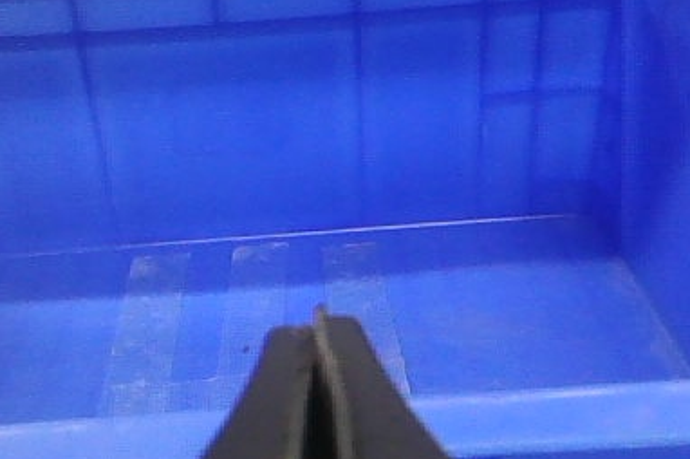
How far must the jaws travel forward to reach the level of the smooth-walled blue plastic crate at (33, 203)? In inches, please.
Something like 13.3 in.
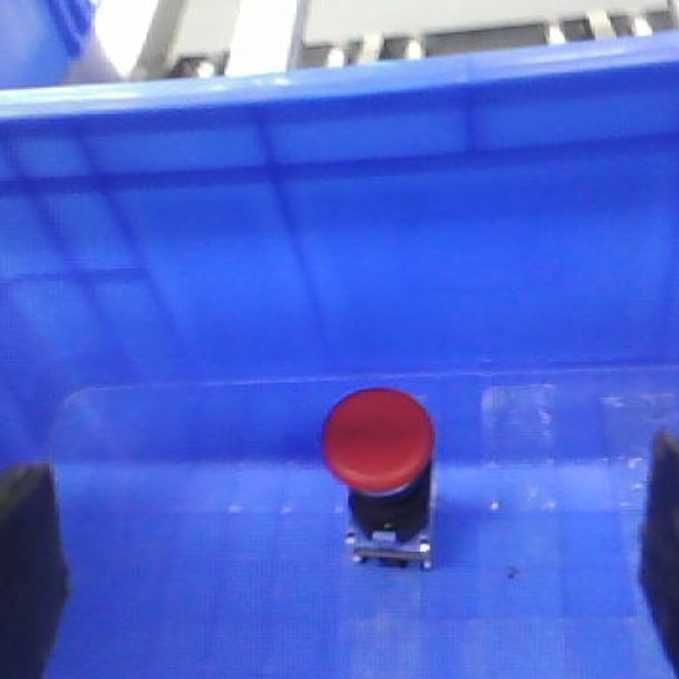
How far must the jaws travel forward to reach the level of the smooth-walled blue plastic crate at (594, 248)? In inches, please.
Something like 8.6 in.
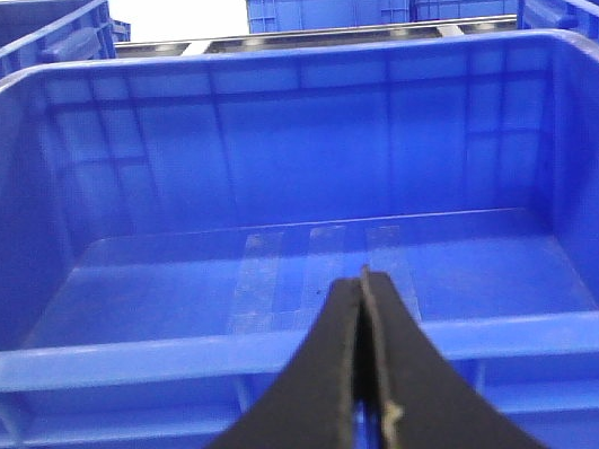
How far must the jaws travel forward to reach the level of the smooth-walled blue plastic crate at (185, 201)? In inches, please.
Something like 13.3 in.
